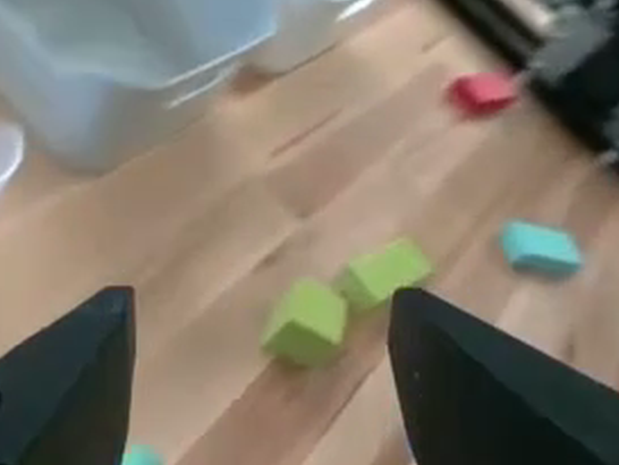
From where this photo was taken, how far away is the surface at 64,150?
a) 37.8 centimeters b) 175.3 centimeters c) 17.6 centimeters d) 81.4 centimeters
a
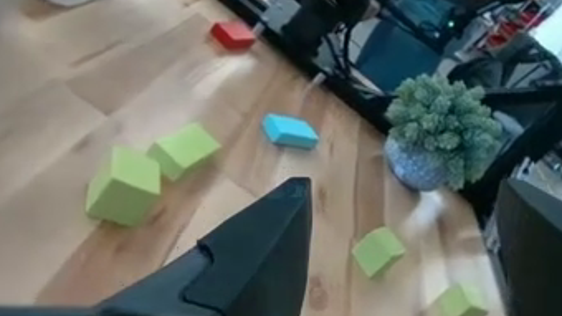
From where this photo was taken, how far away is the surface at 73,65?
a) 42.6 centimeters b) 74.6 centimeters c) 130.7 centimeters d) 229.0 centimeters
a
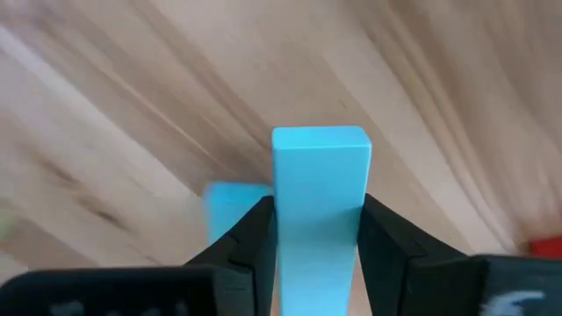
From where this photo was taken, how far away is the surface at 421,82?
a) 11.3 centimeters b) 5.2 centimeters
a
